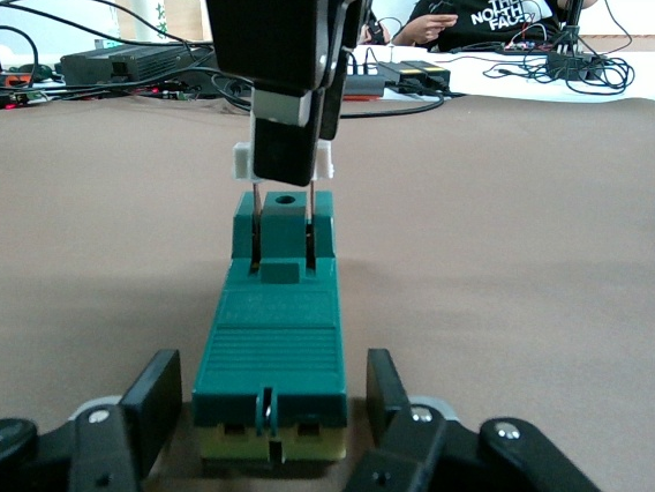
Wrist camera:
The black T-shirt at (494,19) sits 137.0 centimetres from the camera.
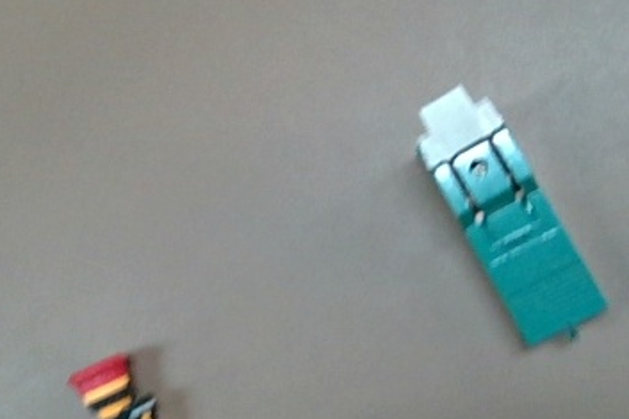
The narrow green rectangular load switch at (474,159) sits 33.6 centimetres from the camera.
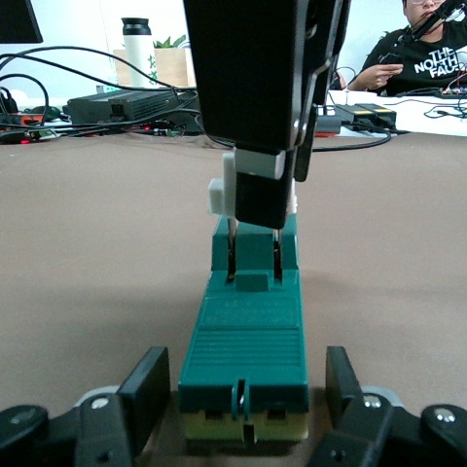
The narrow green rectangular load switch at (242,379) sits 12.5 centimetres from the camera.
